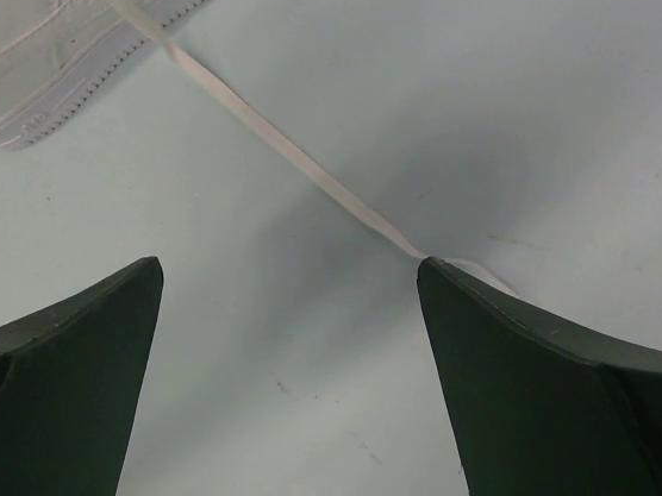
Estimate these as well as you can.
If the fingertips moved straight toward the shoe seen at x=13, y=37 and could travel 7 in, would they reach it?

yes

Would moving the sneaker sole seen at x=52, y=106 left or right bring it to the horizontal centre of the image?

right

